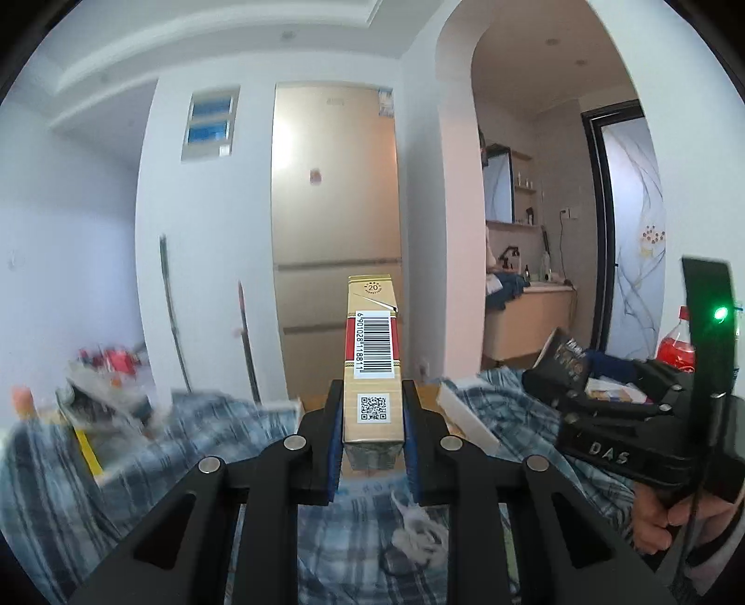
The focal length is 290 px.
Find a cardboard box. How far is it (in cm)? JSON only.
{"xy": [373, 402], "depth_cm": 10.1}
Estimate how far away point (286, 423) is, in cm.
42.0
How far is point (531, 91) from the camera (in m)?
1.40
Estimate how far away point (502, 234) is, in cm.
182.7
